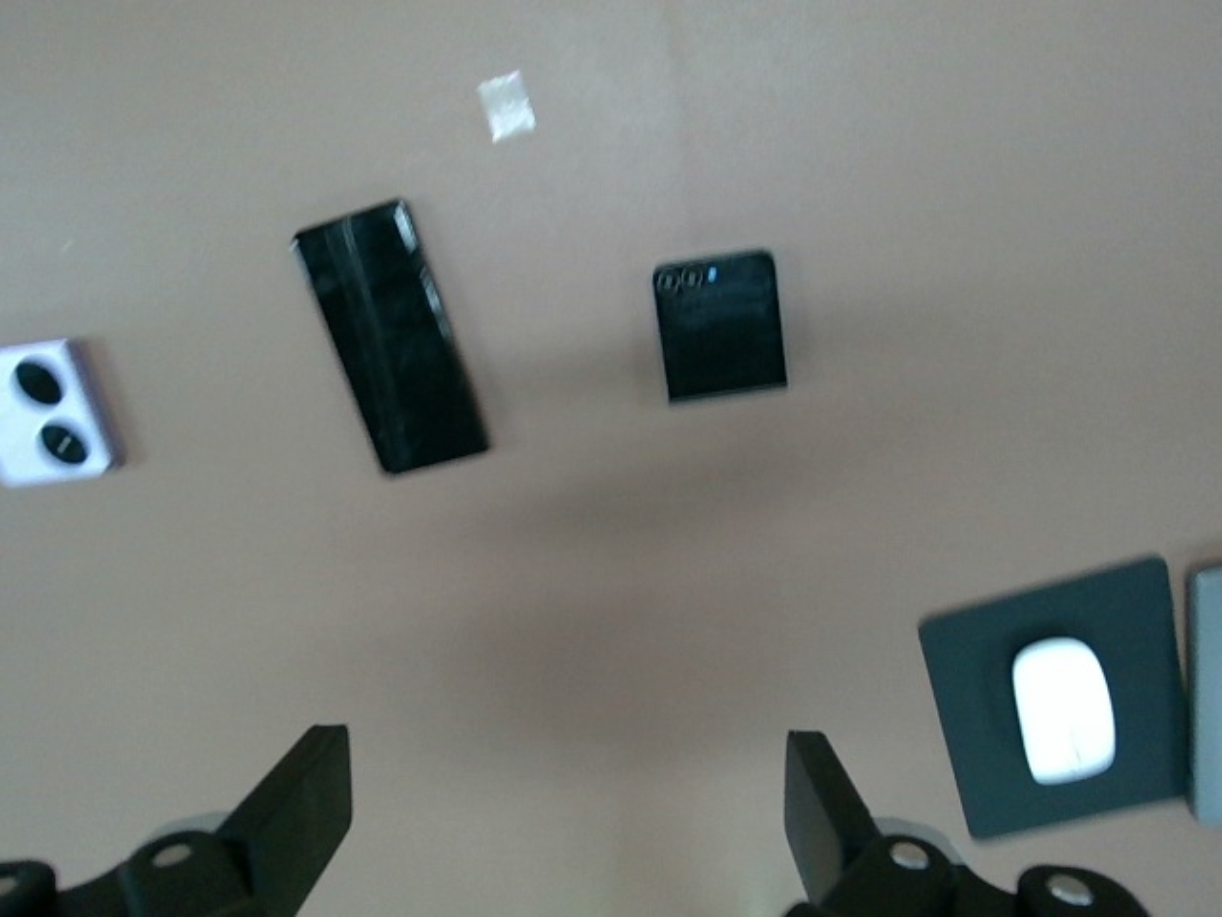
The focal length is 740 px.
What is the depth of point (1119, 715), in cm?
50.9
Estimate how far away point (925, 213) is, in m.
0.413
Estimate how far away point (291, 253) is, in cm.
43.6
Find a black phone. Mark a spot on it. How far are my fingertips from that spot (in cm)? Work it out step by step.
Where the fingertips would meet: pixel (570, 746), depth ≈ 16.4 cm
Black phone: pixel (363, 258), depth ≈ 42.8 cm
Ahead = object depth - fingertip depth = 42.8 - 16.4 = 26.4 cm
Right of the fingertips ≈ -13.7 cm
Down from the fingertips ≈ -18.3 cm
Total distance = √(ahead² + right² + down²) = √(26.4² + (-13.7)² + (-18.3)²) = 34.9 cm
